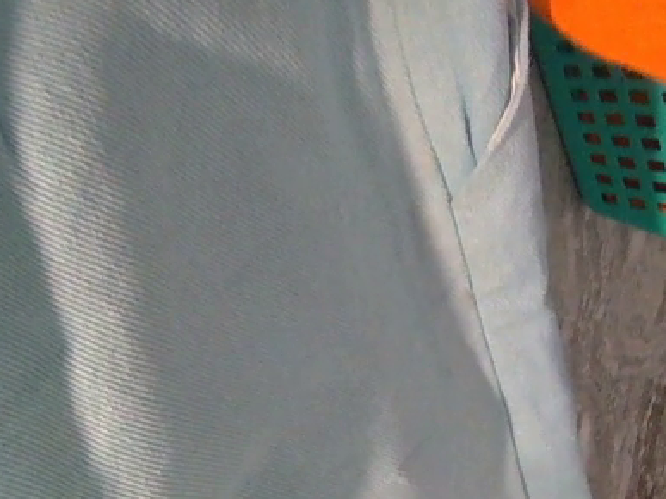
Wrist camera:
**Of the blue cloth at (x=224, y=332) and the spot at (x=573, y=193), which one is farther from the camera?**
The spot at (x=573, y=193).

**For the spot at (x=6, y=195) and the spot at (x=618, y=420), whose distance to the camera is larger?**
The spot at (x=618, y=420).

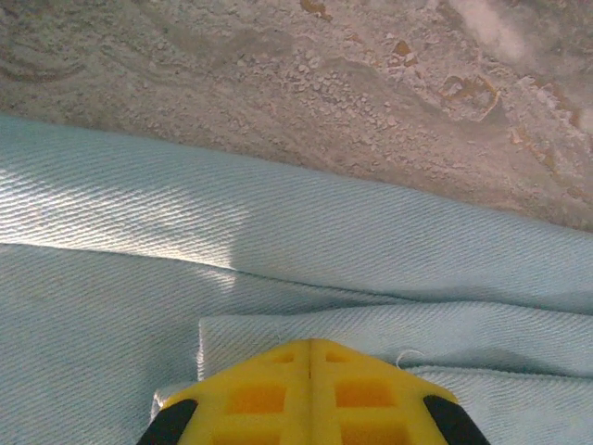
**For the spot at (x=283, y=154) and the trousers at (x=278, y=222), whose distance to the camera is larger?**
The spot at (x=283, y=154).

